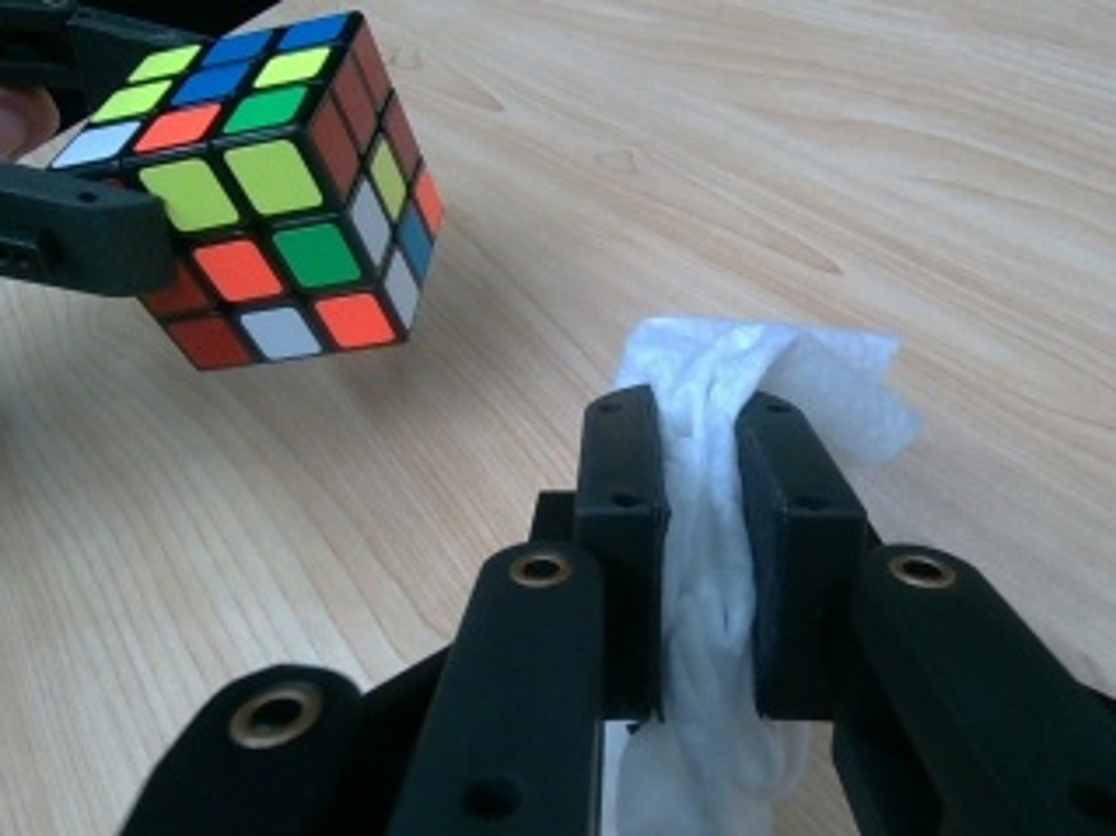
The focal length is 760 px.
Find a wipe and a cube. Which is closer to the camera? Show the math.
Wipe: pixel (746, 376), depth ≈ 10.5 cm
Cube: pixel (264, 187), depth ≈ 14.7 cm
Depths: 10.5 < 14.7
Closer: wipe
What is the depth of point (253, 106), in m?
0.147
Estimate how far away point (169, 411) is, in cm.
26.6
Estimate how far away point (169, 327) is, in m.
0.173
